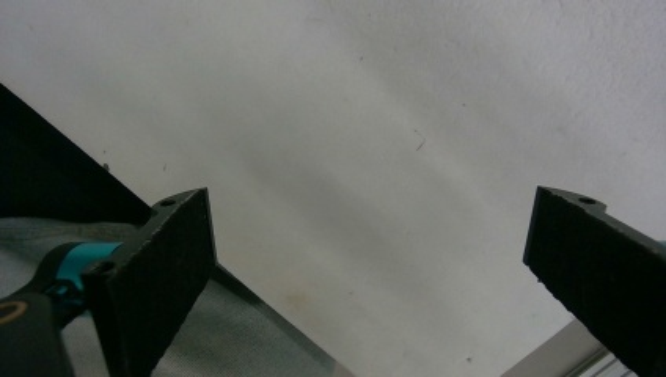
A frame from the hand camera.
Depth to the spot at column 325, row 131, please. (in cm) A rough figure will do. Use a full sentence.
The spot at column 325, row 131 lies at roughly 14 cm from the camera.

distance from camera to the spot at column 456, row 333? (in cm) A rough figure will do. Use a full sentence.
In this image, the depth of the spot at column 456, row 333 is roughly 15 cm.

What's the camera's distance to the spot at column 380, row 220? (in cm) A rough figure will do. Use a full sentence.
From the viewpoint of this photo, the spot at column 380, row 220 is 14 cm away.

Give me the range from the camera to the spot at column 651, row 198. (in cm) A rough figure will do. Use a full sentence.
The distance between the lens and the spot at column 651, row 198 is 13 cm.

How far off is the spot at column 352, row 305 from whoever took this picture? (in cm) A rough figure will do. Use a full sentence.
The spot at column 352, row 305 sits 15 cm from the camera.

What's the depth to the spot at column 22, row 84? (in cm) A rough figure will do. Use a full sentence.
The range from the camera to the spot at column 22, row 84 is 14 cm.

